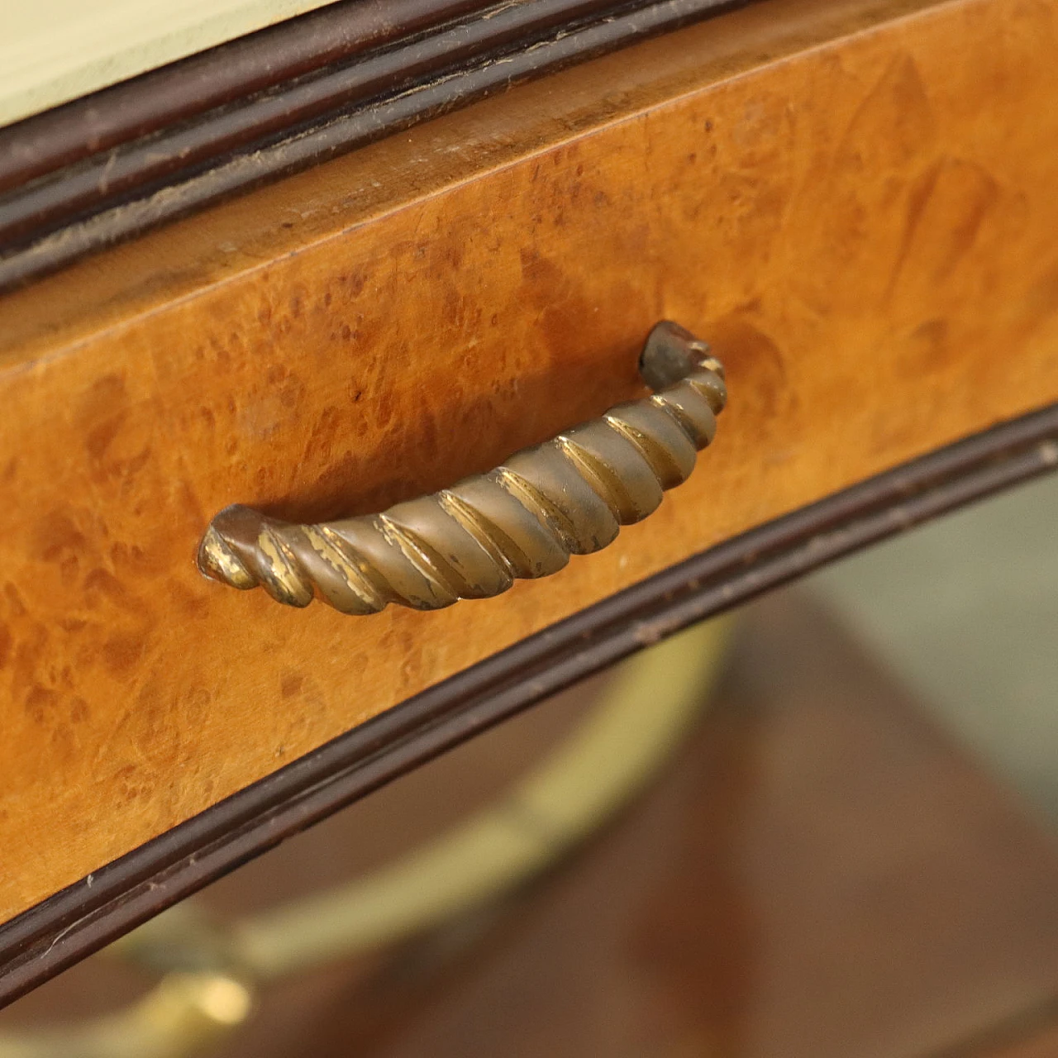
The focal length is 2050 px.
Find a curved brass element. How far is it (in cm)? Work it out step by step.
Location: (490, 507)
Opposite edges: (215, 579), (722, 405)
Span in the image = sqrt((722 - 215)**2 + (579 - 405)**2) = 536 px
Actual span ~ 10.0 cm
Distance = focal length * actual span / span in the image = 2050 * 10.0 / 536 = 38.2 cm
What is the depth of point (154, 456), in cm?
36.9
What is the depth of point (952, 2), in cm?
43.0
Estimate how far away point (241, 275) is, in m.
0.362
